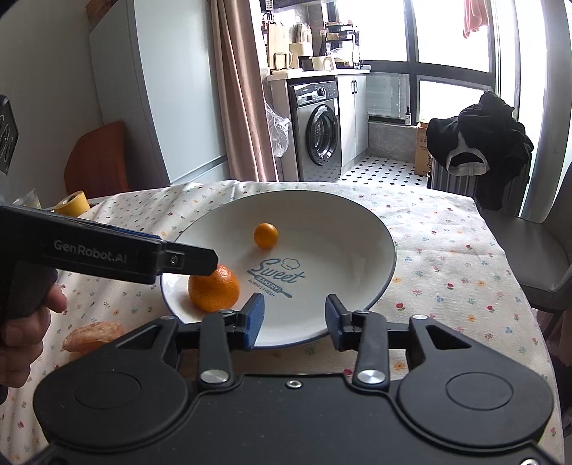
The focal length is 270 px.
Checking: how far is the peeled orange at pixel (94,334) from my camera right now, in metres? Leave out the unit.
0.166
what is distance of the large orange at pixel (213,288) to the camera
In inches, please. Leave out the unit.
7.7
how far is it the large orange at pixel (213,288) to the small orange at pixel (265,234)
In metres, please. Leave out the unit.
0.092
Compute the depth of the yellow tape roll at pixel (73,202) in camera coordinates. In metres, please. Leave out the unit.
0.407
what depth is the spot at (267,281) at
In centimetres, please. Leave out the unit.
24.0
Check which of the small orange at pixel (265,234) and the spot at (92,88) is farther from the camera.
spot at (92,88)
